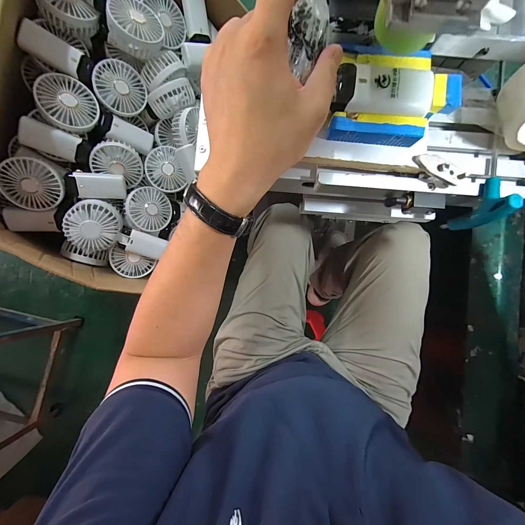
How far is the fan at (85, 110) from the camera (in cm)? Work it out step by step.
Edge pixels: (39, 76), (145, 154)
Real size ≈ 24.4 cm
Apparent size = √((145 - 39)² + (154 - 76)²) = 132 px
Focal length ≈ 250 px
Distance = focal length × real size / apparent size = 250 × 24.4 / 132 = 46.2 cm
